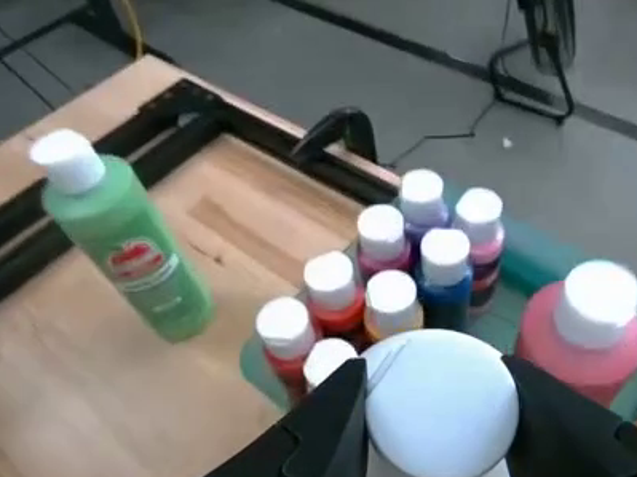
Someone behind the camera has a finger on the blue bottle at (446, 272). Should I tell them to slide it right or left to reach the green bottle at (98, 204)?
left

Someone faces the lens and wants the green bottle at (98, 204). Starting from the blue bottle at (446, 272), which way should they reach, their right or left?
right

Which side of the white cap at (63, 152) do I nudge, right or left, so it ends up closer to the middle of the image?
left

